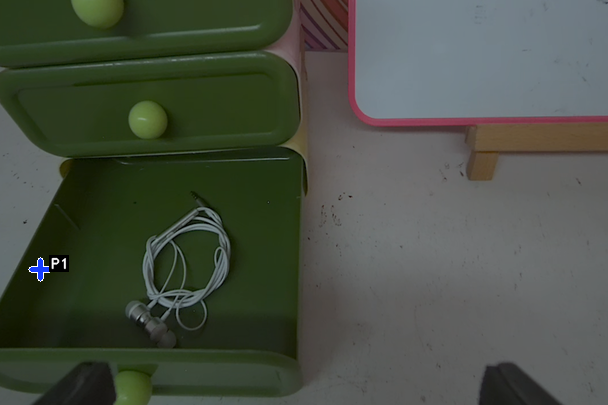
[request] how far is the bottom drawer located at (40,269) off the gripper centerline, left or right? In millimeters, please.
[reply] left 199mm
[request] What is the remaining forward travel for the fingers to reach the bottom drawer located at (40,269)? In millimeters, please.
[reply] 162mm
